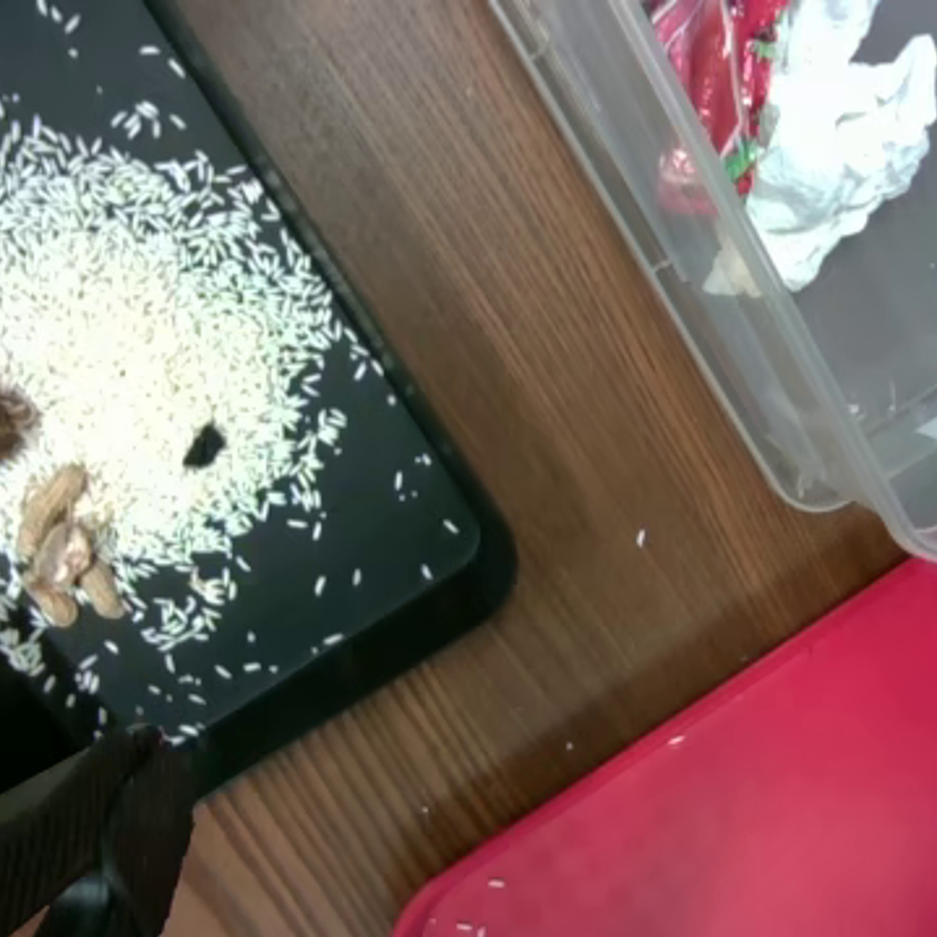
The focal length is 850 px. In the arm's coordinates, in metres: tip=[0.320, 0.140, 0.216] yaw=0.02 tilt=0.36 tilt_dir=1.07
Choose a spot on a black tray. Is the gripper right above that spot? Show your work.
Black tray: at (3, 729)
Where the gripper would land: (478, 477)
Error right in the picture ≈ -0.167 m
Error up in the picture ≈ -0.086 m
Picture right, in the arm's axes = (cos(yaw), sin(yaw)) = (cos(0.02), sin(0.02)) = (1.000, 0.020)
Picture up, in the arm's axes = (-sin(yaw), cos(yaw)) = (-0.020, 1.000)
Move = error right × picture right + error up × picture up = -0.167 × (1.000, 0.020) + (-0.086) × (-0.020, 1.000) = (-0.165, -0.089) m
New position = tip + move = (0.320, 0.140) + (-0.165, -0.089) = (0.155, 0.051) m
Distance to move = √((-0.165)² + (-0.089)²) = 0.187 m
Lined up (within 0.02 m)? 0.187 ≥ 0.02, so no
